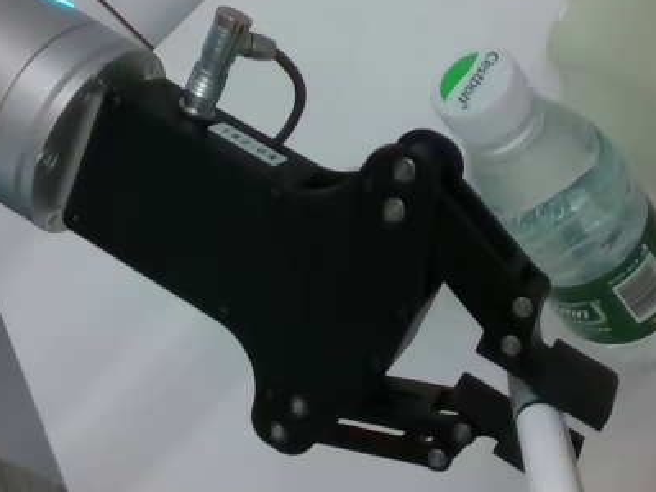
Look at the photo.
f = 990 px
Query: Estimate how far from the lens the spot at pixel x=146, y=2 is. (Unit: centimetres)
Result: 82.8 centimetres
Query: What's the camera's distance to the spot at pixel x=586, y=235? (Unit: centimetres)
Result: 37.3 centimetres
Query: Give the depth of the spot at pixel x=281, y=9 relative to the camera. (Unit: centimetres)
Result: 75.5 centimetres
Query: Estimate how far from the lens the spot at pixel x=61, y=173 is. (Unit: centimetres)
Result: 26.6 centimetres
